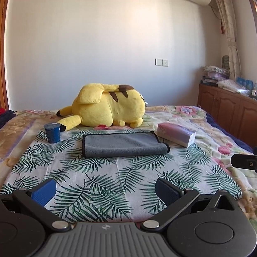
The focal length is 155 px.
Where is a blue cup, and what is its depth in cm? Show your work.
Pixel: (52, 132)
Opposite edges: (52, 122), (52, 143)
Size in the image = 143 − 122 = 21 px
True size ≈ 7.9 cm
Distance from the camera = focal length × true size ÷ size in the image = 155 × 7.9 ÷ 21 = 58.3 cm
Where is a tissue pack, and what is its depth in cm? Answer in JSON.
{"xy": [176, 134], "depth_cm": 55.6}
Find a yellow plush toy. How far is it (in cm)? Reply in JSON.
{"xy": [107, 105], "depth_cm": 73.9}
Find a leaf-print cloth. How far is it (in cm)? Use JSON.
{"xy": [105, 175], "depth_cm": 39.2}
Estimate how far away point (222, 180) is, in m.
0.36
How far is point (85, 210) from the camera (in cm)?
28.7
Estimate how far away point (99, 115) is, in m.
0.73
